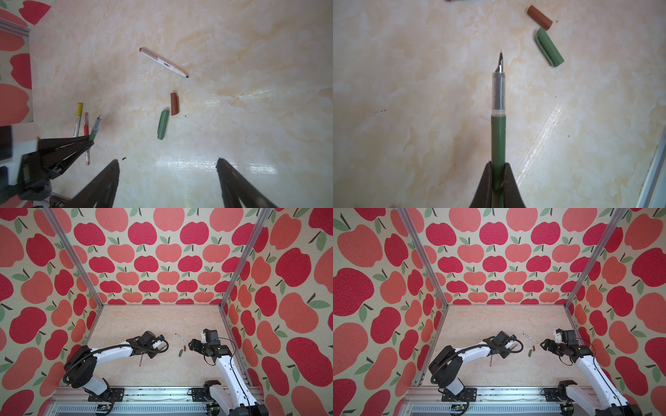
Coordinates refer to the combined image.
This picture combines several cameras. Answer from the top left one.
The distance between the camera and the yellow-tipped pen at pixel (x=77, y=119) comes out to 14.8 in.
The estimated depth of the surface at (x=233, y=24) from the camera is 7.5 in.
The yellow-tipped pen at pixel (x=77, y=119) and the surface at (x=289, y=176) sit about 20.1 in from each other.
Measured point to point, the surface at (x=233, y=24) and the surface at (x=215, y=105) are 5.0 in apart.
From where the picture was taken, the surface at (x=184, y=46) is about 9.0 in away.
The segment joining the surface at (x=265, y=138) and the surface at (x=284, y=196) has a length of 3.0 in.
